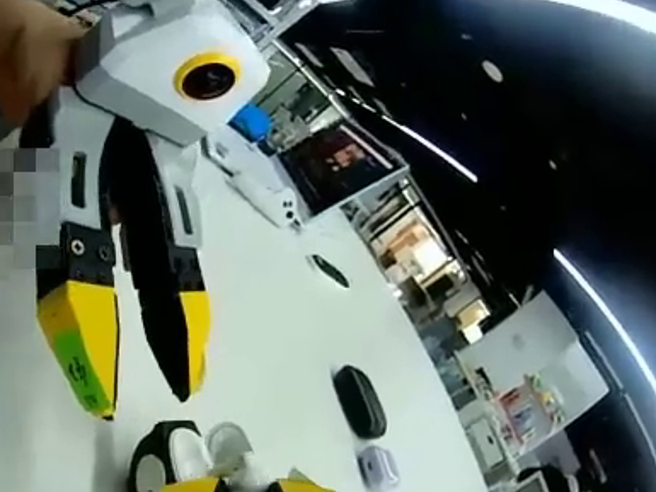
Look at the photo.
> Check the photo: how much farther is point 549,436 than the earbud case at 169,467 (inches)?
approximately 108in
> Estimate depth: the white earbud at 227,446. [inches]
approximately 5in
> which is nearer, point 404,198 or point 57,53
point 57,53
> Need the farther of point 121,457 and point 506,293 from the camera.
point 506,293
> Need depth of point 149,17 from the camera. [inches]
approximately 4in
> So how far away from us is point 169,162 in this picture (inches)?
approximately 6in
